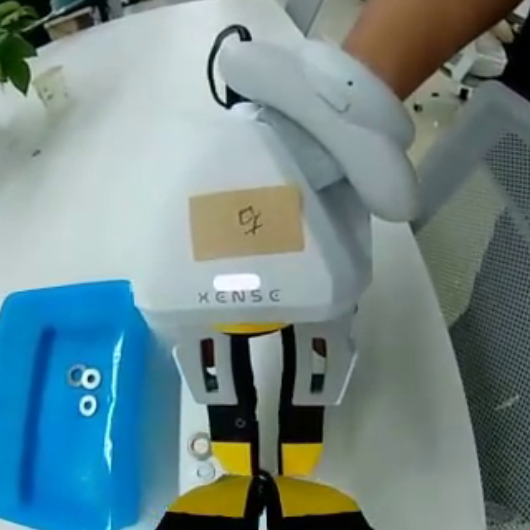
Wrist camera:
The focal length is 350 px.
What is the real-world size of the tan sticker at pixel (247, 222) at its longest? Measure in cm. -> roughly 2.4 cm
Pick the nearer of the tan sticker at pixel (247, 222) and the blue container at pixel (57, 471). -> the tan sticker
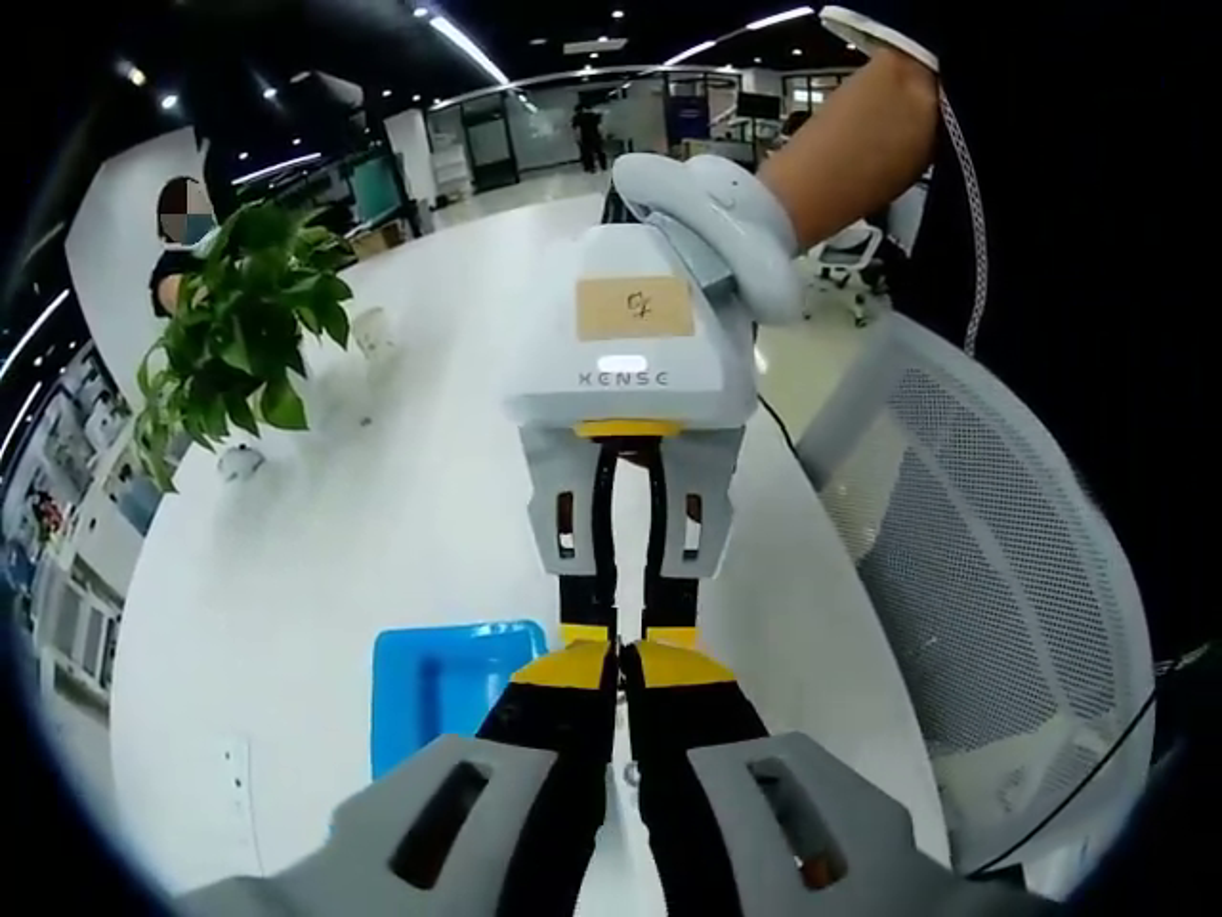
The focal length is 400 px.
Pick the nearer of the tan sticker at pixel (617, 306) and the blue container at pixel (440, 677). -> the tan sticker
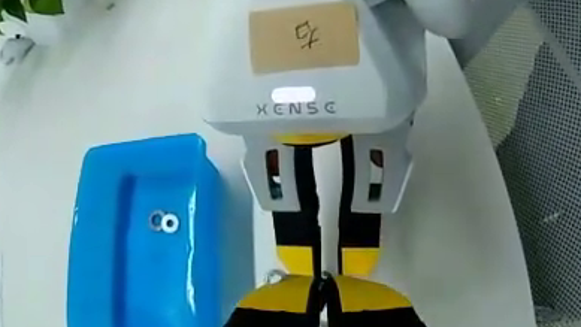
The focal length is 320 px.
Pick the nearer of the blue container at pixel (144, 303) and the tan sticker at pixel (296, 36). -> the tan sticker
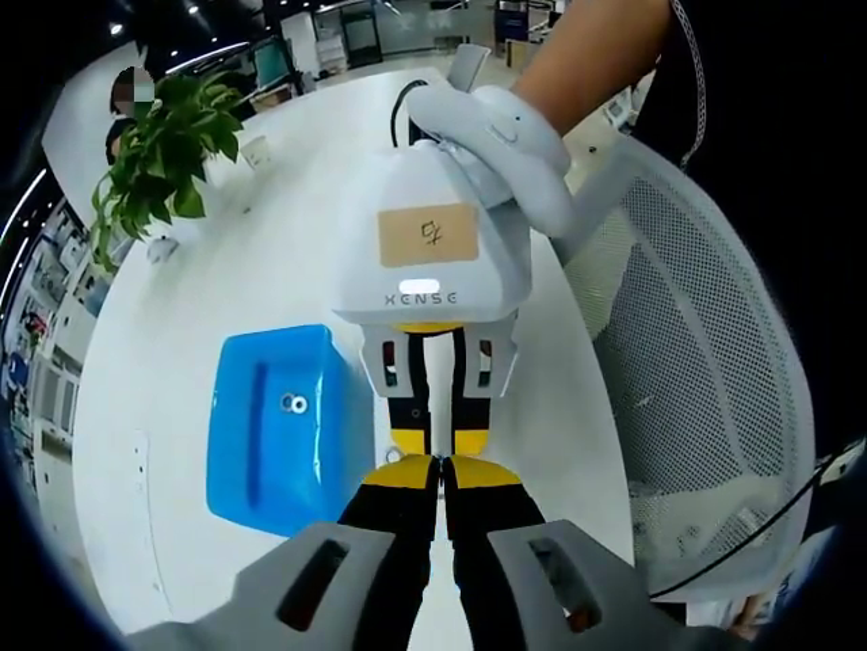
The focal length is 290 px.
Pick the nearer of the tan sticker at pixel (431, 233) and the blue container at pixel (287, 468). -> the tan sticker
